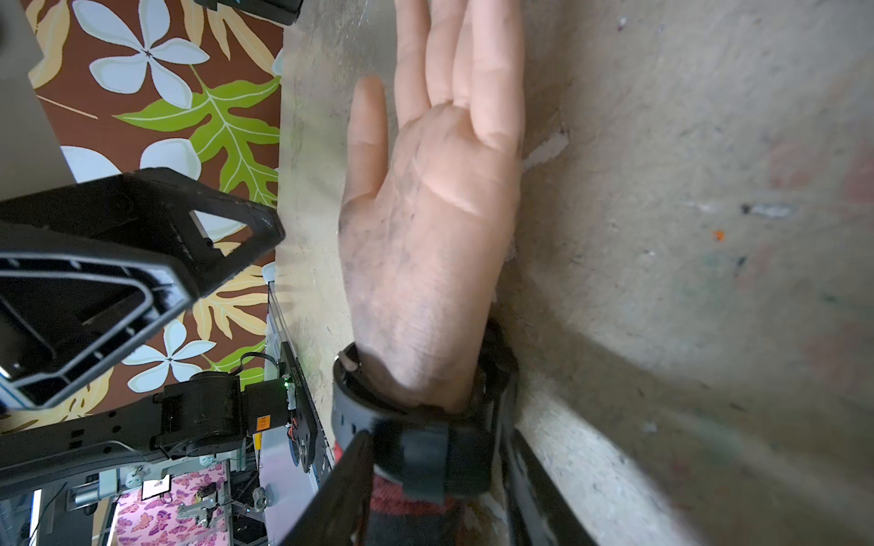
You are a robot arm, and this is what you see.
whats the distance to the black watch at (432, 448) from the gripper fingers approximately 0.7 centimetres
